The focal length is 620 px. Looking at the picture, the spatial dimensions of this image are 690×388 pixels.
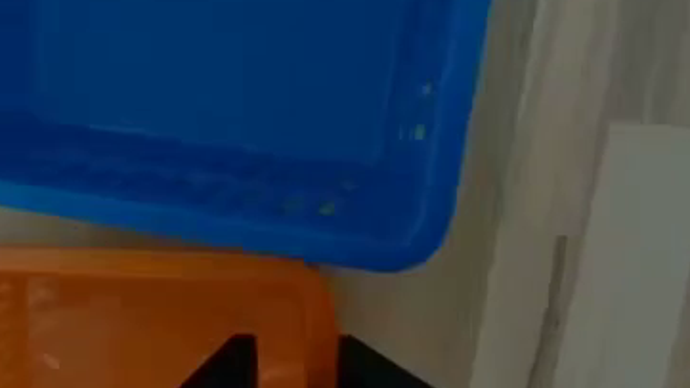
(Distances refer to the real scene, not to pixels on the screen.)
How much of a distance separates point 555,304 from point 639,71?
10.4 cm

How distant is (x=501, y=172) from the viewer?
11.53 inches

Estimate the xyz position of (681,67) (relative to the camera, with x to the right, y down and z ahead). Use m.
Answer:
(0.135, -0.050, 0.282)

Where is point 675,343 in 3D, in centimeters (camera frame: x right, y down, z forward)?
(14.2, 6.5, 28.6)

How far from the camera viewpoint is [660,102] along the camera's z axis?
0.283 m

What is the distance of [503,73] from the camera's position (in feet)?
0.954

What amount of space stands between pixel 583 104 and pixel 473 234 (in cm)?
7.1

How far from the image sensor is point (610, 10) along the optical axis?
0.284m

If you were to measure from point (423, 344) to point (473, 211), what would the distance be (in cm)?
6.8

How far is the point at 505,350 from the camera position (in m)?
0.296

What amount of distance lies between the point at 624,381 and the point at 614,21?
0.509ft

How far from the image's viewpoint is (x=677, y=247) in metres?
0.285

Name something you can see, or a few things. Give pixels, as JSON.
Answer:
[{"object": "orange basket", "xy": [14, 369]}, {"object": "blue basket", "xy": [109, 83]}]

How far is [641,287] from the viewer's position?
0.287 meters

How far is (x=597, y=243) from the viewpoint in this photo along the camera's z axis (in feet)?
0.948
